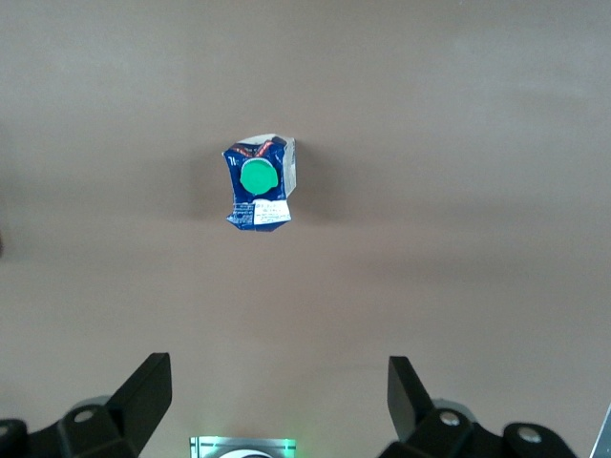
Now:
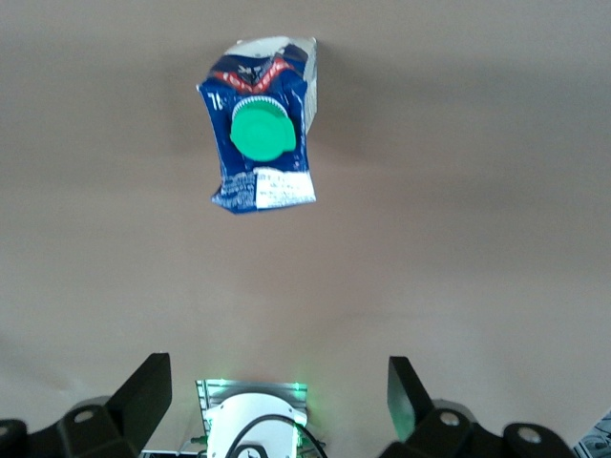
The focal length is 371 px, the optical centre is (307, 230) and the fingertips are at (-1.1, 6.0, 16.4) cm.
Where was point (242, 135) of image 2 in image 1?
[247, 178]
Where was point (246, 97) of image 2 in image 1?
[250, 158]
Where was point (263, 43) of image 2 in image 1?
[259, 137]
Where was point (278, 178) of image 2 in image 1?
[267, 206]
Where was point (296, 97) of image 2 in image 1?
[277, 158]
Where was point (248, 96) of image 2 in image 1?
[251, 158]
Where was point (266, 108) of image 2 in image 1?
[261, 163]
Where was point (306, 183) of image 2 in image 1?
[284, 208]
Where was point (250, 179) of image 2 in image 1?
[250, 208]
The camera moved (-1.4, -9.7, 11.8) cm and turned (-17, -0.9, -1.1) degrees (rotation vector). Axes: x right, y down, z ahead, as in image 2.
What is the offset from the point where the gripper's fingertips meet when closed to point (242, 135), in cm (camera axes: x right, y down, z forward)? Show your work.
Same point in image 1: (247, 178)
Lens distortion: small
Without the rotation = (247, 178) rotated by (17, 0.9, 1.1) degrees = (250, 56)
Disparity in y = 56 − 135 = -79 px
Pixels from centre = 56 − 230 = -174 px
Depth = (focal length × move down − pixels from centre × move ahead) / disparity = (371 × (-9.7) − (-174) × 11.8) / (-79) = (-3598.7 − (-2053.2)) / (-79) = -1545.5 / (-79) = 19.6 cm
Right of the camera = (x − centre x) × depth / focal length = (242 − 307) × 19.6 / 371 = -3.4 cm
Down from the camera = (y − centre y) × depth / focal length = (135 − 230) × 19.6 / 371 = -5.0 cm
From the fingertips = (right, down, depth) − fingertips = (-3.4, -5.0, 19.6) − (-1.1, 6.0, 16.4) = (-2.3, -11.0, 3.2) cm
If I closed now, would that point be between the fingertips? no
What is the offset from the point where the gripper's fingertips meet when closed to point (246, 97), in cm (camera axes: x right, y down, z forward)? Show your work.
Same point in image 1: (250, 158)
Lens distortion: small
Without the rotation = (250, 158) rotated by (17, 0.9, 1.1) degrees = (253, 32)
Disparity in y = 32 − 97 = -65 px
Pixels from centre = 32 − 230 = -198 px
Depth = (focal length × move down − pixels from centre × move ahead) / disparity = (371 × (-9.7) − (-198) × 11.8) / (-65) = (-3598.7 − (-2336.4)) / (-65) = -1262.3 / (-65) = 19.4 cm
Right of the camera = (x − centre x) × depth / focal length = (246 − 307) × 19.4 / 371 = -3.2 cm
Down from the camera = (y − centre y) × depth / focal length = (97 − 230) × 19.4 / 371 = -7.0 cm
From the fingertips = (right, down, depth) − fingertips = (-3.2, -7.0, 19.4) − (-1.1, 6.0, 16.4) = (-2.1, -13.0, 3.0) cm
If I closed now, would that point be between the fingertips? no
